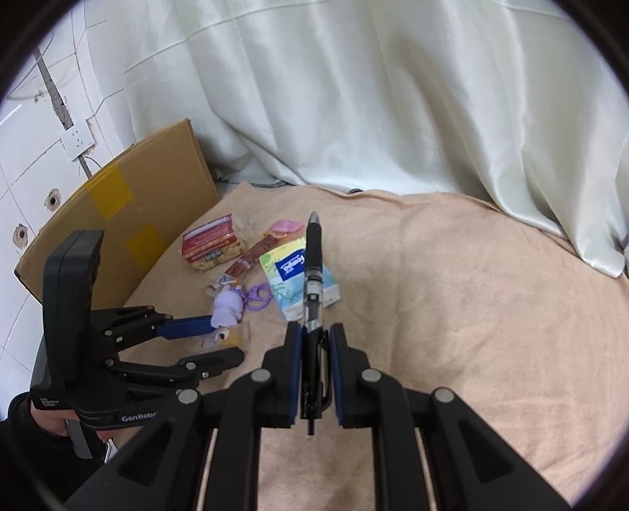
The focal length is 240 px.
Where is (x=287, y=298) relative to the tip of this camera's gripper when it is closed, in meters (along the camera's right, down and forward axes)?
(-0.021, -0.013, 0.057)

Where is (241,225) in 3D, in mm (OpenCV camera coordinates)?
(-87, -51, 275)

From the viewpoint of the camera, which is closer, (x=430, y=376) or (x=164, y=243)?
(x=430, y=376)

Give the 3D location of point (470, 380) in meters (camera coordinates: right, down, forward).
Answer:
(0.110, 0.079, 0.131)

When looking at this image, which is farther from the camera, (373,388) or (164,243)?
(164,243)

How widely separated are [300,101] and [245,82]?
8.3 cm

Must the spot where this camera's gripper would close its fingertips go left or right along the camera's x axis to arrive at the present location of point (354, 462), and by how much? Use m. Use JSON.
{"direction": "right", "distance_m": 0.024}

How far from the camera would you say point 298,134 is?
0.307m

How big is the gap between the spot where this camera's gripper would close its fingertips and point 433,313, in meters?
0.105

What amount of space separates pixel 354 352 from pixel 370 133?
0.300 meters

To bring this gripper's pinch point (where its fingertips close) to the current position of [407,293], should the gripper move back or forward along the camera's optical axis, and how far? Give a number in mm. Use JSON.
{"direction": "forward", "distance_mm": 66}

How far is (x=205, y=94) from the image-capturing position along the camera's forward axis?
274 millimetres

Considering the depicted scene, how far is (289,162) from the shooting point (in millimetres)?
346

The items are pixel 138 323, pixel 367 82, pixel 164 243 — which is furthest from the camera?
pixel 164 243

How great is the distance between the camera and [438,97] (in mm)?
182

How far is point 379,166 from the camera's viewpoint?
1.048 feet

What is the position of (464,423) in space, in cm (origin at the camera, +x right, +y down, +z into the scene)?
(4.6, 4.8, 5.2)

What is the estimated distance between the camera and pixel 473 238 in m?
0.218

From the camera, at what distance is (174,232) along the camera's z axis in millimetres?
314

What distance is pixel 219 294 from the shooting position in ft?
0.710

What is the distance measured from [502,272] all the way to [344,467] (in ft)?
0.704

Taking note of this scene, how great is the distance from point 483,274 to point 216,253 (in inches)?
10.99

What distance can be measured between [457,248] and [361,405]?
206mm

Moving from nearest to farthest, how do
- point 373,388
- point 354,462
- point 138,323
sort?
1. point 373,388
2. point 354,462
3. point 138,323

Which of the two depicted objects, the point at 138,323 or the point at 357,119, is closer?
the point at 138,323

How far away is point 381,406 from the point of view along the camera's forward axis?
63 mm
